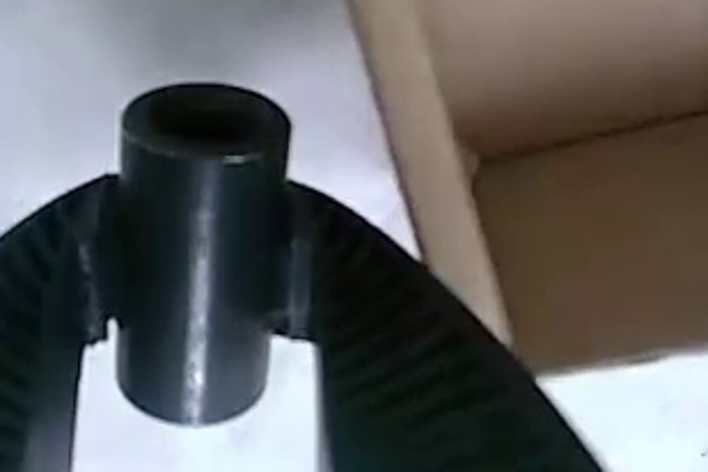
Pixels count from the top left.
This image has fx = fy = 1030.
length the black sleeve seen at [200, 282] please
Report lengths in centimeters.
Answer:
Estimated 4.1 cm.
What's the grasp width for the black sleeve seen at [200, 282]? Report lengths in centimeters.
Answer:
Maybe 2.6 cm.
